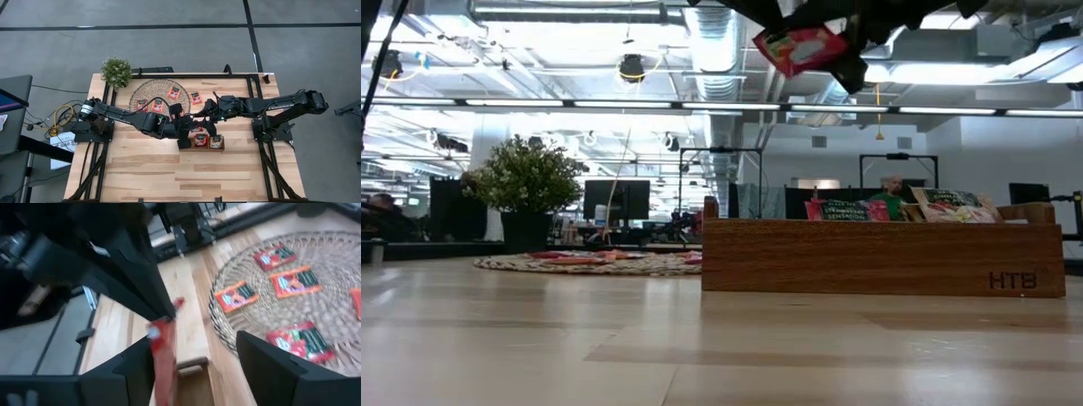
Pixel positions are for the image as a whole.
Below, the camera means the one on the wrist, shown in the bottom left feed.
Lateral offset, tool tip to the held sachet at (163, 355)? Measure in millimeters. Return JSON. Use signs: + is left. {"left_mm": 20}
